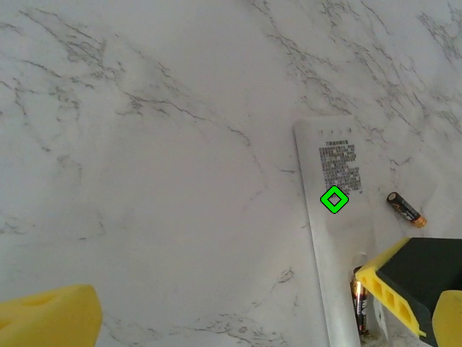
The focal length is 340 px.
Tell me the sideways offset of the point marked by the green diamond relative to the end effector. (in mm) right by 43 millimeters
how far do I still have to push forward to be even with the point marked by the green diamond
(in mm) 129 millimeters
